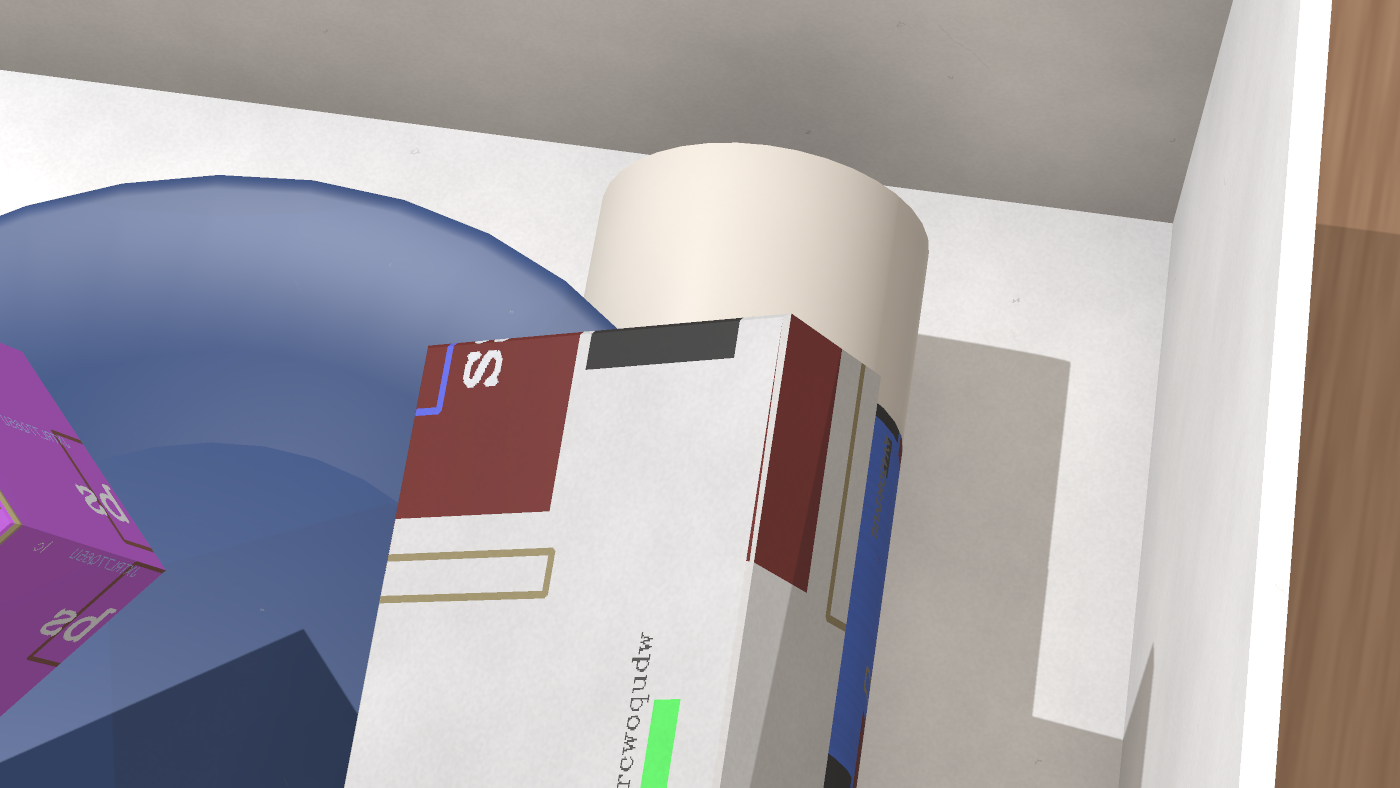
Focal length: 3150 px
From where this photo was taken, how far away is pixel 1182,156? around 58.5 centimeters
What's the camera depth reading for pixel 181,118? around 61.7 centimeters
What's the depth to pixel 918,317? around 55.9 centimeters
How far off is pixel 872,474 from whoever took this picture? around 53.2 centimeters
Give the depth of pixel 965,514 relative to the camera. around 57.9 centimeters
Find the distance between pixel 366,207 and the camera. around 53.8 centimeters
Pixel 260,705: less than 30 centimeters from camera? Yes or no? no
